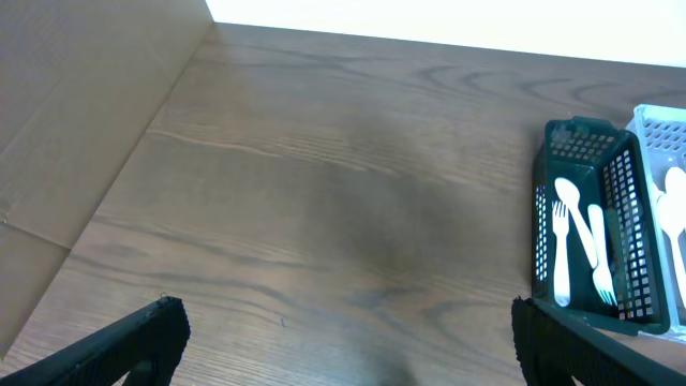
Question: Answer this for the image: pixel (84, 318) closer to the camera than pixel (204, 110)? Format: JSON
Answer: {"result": true}

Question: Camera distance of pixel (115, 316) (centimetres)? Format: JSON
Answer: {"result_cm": 51.8}

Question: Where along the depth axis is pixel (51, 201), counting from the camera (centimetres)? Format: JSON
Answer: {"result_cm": 53.5}

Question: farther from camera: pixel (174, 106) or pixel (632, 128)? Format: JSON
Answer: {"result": "pixel (174, 106)"}

